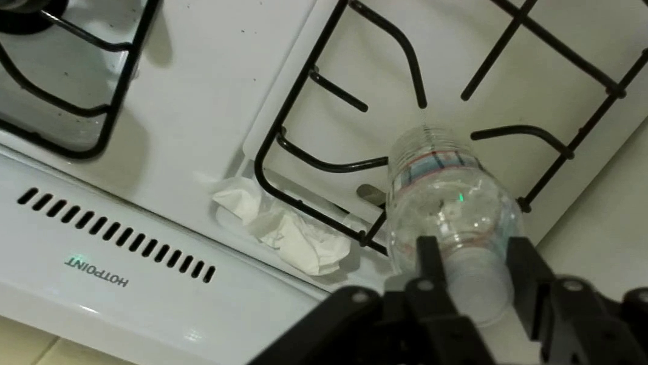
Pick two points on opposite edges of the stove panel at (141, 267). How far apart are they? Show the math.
Actual span ≈ 12.0 cm
Edges: (105, 352), (162, 221)
Apparent span = √((162 - 105)² + (352 - 221)²) = 143 px
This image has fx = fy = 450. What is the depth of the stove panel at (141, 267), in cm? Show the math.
Distance = focal length × actual span / apparent span = 450 × 12.0 / 143 = 37.8 cm
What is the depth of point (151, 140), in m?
0.389
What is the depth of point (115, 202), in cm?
40.5
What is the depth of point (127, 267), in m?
0.371
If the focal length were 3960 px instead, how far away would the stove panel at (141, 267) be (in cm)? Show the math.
Distance = focal length × actual span / apparent span = 3960 × 12.0 / 143 = 332.3 cm
